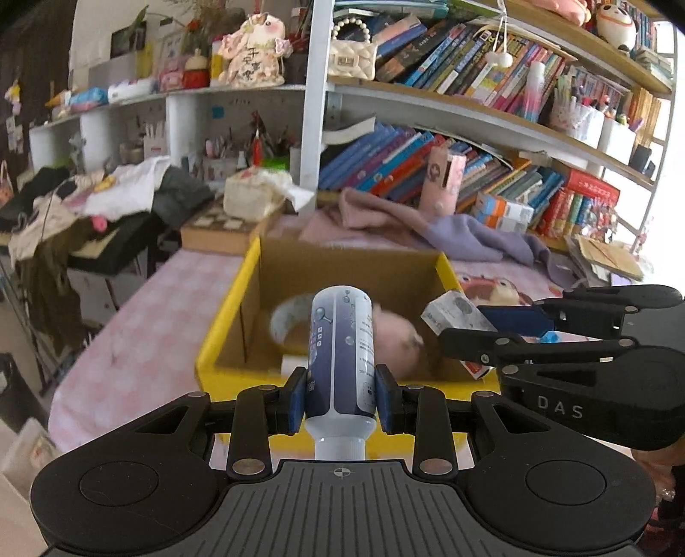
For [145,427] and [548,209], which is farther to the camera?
[548,209]

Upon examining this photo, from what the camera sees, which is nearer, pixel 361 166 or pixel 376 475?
pixel 376 475

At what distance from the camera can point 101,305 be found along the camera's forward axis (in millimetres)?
1048

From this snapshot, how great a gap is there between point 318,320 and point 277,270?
0.845 ft

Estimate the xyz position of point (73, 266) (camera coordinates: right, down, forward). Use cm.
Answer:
(-57.4, -6.3, 49.5)

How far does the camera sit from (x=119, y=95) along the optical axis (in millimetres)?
617

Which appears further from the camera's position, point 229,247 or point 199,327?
point 229,247

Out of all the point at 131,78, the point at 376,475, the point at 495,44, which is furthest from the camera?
the point at 131,78

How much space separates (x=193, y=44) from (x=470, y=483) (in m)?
1.03

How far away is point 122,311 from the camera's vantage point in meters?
0.40

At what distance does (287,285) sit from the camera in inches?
15.98

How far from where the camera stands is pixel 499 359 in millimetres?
136

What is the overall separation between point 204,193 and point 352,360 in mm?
690

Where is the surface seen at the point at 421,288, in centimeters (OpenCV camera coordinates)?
(10.0, -1.0, 40.9)

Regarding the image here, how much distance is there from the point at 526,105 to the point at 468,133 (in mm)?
227

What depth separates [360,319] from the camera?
148mm

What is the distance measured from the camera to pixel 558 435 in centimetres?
6.2

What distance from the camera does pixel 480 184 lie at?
0.70 m

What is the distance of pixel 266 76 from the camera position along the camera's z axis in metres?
0.54

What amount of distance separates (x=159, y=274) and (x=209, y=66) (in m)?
0.53

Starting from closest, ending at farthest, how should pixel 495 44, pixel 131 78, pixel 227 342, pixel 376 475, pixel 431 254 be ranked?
pixel 376 475
pixel 227 342
pixel 431 254
pixel 495 44
pixel 131 78

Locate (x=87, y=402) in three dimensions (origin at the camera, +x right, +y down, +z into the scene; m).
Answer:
(-0.298, 0.124, 0.267)

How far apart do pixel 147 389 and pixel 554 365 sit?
0.37 meters
